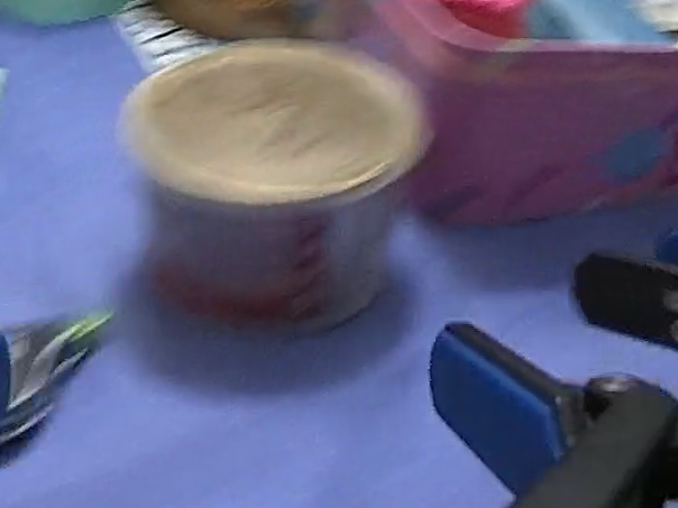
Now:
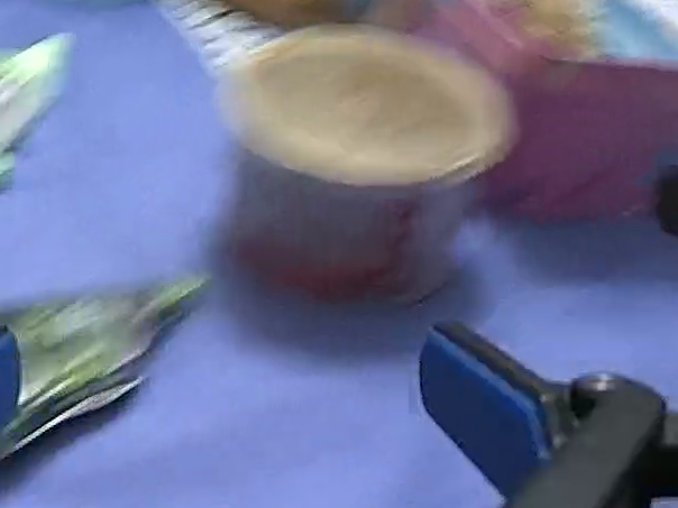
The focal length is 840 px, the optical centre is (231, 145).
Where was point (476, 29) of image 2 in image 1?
[407, 27]
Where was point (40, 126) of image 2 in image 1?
out of view
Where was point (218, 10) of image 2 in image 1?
[163, 29]
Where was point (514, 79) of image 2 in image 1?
[444, 77]
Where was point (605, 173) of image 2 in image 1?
[554, 170]
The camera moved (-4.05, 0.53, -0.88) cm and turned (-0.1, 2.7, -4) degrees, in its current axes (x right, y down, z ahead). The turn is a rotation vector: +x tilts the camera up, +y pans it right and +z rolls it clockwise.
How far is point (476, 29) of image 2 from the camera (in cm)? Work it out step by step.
In image 1: (407, 27)
Lens distortion: too large to triangulate
Estimated depth ≈ 28.9 cm
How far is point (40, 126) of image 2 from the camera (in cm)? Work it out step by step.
In image 1: out of view, so can't triangulate
Estimated depth ≈ 32.2 cm
